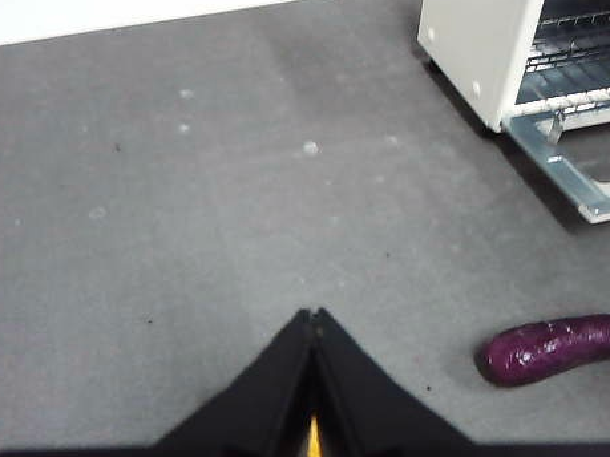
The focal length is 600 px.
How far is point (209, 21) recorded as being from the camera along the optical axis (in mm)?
855

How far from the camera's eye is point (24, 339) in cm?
49.5

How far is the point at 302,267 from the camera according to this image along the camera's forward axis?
54.6 centimetres

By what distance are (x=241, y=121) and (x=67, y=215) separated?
21.9cm

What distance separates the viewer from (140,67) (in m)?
0.774

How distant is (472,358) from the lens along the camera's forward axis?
48.3 centimetres

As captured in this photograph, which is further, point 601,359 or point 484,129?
point 484,129

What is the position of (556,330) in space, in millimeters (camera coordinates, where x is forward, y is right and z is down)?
(457, 189, 76)

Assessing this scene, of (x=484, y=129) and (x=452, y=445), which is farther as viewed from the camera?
(x=484, y=129)

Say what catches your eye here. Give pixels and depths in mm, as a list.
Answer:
- oven [568,33]: 732 mm
- bare dark grey table [142,219]: 587 mm

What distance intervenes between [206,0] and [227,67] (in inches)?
6.21

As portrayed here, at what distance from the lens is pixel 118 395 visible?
1.517 feet

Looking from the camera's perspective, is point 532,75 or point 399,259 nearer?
point 399,259

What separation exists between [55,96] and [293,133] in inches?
11.67

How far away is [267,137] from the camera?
0.674 metres

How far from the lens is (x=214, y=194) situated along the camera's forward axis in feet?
2.004

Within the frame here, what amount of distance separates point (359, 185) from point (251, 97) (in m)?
0.198

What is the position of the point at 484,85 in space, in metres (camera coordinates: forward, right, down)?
(0.636, 0.191, -0.152)
